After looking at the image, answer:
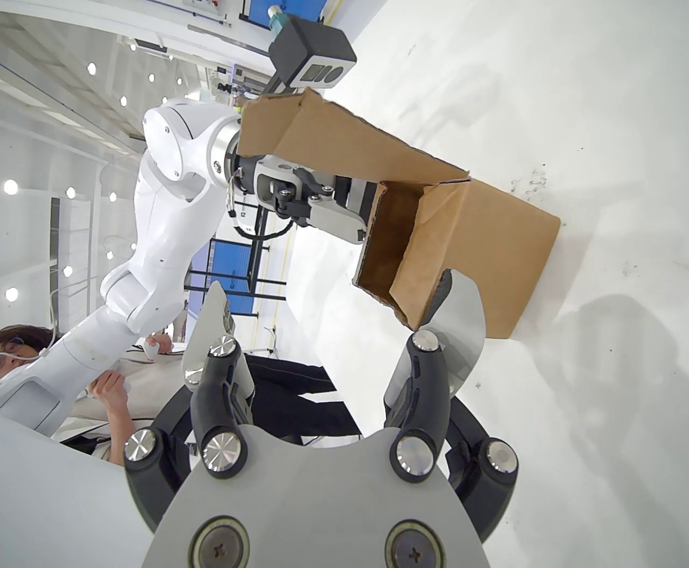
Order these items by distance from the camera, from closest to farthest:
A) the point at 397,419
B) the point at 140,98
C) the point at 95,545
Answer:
the point at 397,419 < the point at 95,545 < the point at 140,98

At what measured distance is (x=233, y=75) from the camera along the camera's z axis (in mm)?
3838

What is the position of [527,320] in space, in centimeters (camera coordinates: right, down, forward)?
(12.6, 2.3, 14.9)

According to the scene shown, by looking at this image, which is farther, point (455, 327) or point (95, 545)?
point (95, 545)

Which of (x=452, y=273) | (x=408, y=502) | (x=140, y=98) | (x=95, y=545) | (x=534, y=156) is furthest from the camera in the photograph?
(x=140, y=98)

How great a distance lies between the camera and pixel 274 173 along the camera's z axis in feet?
0.702

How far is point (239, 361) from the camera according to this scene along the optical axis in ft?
0.298

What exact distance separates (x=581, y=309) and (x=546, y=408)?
5.8cm

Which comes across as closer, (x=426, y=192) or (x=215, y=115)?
(x=426, y=192)

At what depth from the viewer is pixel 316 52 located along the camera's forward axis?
0.168 m

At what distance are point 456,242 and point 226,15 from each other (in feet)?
15.623

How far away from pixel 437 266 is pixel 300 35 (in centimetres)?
17.9

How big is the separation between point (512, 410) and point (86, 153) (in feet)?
20.405

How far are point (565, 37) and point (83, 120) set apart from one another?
5879mm

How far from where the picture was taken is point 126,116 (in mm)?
4336

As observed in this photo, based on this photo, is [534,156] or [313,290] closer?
[534,156]

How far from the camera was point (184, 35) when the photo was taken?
308.4cm

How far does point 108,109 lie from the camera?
416.3cm

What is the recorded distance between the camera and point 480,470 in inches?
2.57

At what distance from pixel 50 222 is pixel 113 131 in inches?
77.10

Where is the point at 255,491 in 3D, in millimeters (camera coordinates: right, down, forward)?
(-14, 44, 54)

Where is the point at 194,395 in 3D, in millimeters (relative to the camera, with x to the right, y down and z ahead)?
(-38, 33, 77)

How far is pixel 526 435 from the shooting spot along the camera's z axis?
5.54 inches
